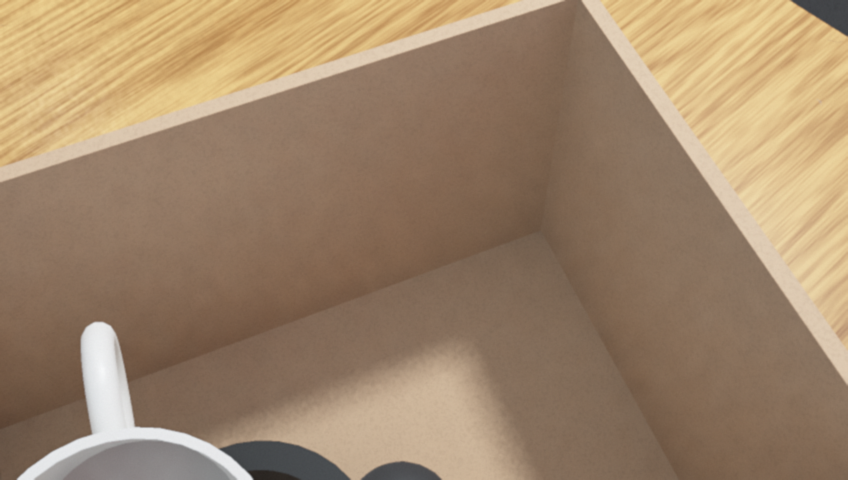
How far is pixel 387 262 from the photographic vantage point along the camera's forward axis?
1.431 feet

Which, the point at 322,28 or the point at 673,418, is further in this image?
the point at 322,28

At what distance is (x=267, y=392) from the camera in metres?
0.43

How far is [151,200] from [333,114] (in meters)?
0.07

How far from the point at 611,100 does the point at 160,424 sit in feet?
0.84

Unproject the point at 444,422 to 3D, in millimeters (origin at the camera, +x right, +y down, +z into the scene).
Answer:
(10, 86, 419)

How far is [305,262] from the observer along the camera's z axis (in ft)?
1.33

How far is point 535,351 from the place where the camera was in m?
0.44

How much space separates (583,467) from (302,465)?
0.429ft

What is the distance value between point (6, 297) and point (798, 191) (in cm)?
39.4

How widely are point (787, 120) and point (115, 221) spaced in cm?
37.3

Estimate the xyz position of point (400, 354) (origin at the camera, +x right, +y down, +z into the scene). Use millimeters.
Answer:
(-12, 56, 438)

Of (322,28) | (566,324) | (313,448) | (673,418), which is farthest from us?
(322,28)

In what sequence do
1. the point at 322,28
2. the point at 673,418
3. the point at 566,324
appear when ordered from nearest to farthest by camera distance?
the point at 673,418
the point at 566,324
the point at 322,28

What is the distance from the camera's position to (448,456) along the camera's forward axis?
1.348 feet

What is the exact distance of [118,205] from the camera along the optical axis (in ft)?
1.07

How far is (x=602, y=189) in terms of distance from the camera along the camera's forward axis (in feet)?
1.21

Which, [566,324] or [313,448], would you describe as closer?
[313,448]

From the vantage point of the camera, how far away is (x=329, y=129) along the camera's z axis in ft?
1.10

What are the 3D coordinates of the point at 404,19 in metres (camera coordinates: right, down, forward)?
(-0.012, -0.138, 0.557)

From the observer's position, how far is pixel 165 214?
339 mm

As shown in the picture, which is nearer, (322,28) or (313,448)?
(313,448)

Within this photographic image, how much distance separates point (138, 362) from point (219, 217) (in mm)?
110
